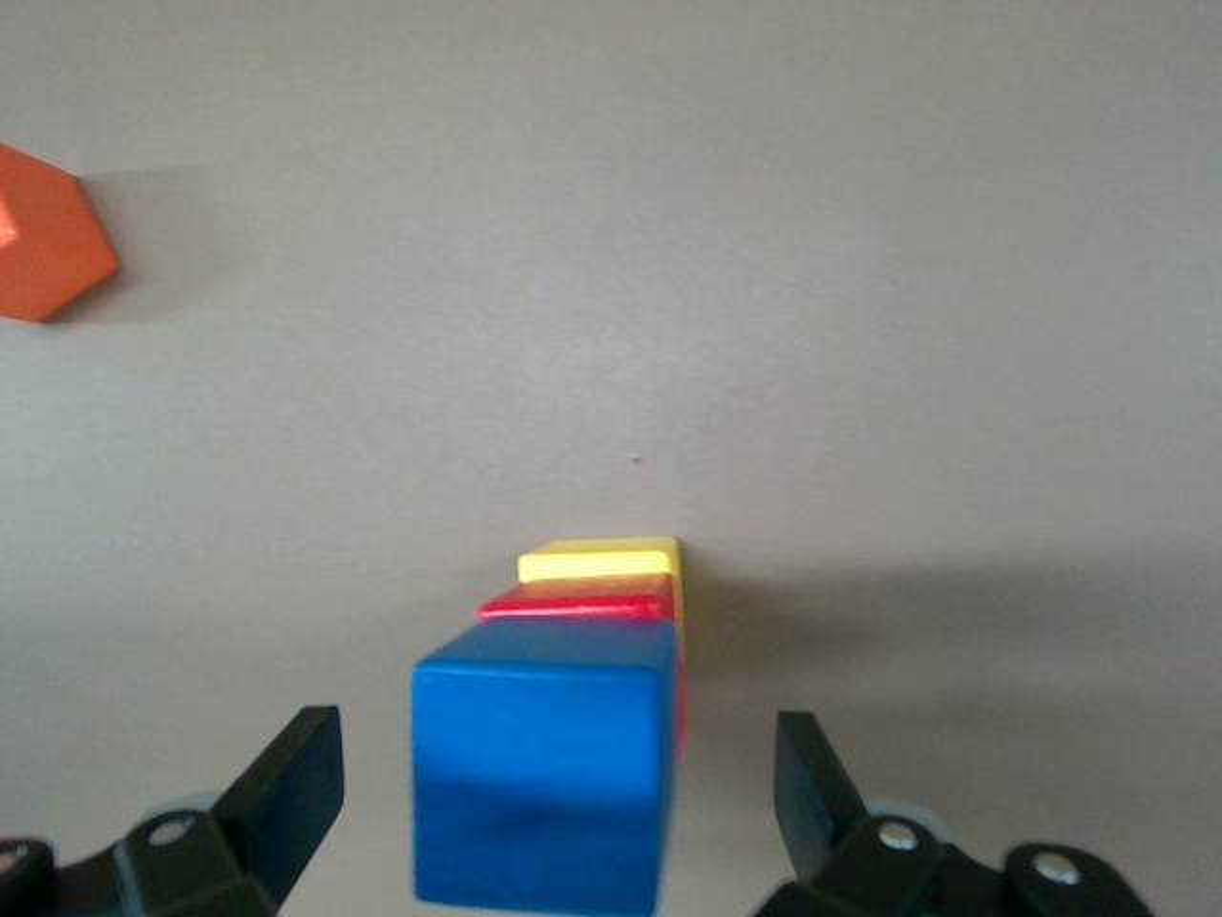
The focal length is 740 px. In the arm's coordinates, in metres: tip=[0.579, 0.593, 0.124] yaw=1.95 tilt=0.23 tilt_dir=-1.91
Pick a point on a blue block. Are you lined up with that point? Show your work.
Blue block: pixel (541, 715)
Spot straight below the gripper: (567, 730)
Offset right in the image ≈ 0.001 m
Offset up in the image ≈ 0.010 m
Image right, in the arm's axes = (cos(yaw), sin(yaw)) = (cos(1.95), sin(1.95)) = (-0.370, 0.929)
Image up, in the arm's axes = (-sin(yaw), cos(yaw)) = (-0.929, -0.370)
Move = offset right × image right + offset up × image up = 0.001 × (-0.370, 0.929) + 0.010 × (-0.929, -0.370) = (-0.010, -0.003) m
Target = tip + move = (0.579, 0.593) + (-0.010, -0.003) = (0.569, 0.590) m
Length of the move = √((-0.010)² + (-0.003)²) = 0.010 m
Lined up (within 0.02 m)? 0.010 < 0.02, so yes
